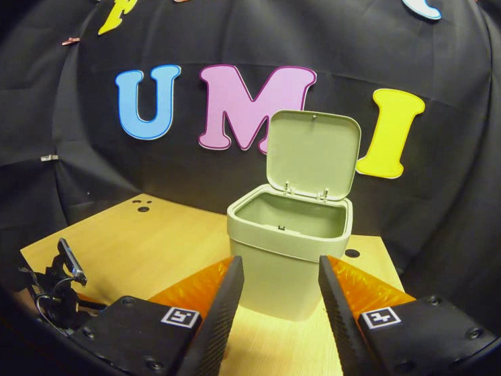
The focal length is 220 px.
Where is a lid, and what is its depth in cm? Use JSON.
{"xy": [312, 143], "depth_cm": 43.8}
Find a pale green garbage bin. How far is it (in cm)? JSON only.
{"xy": [291, 217], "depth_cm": 51.4}
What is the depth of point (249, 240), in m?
0.314
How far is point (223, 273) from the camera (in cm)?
11.5
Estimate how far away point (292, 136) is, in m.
0.449
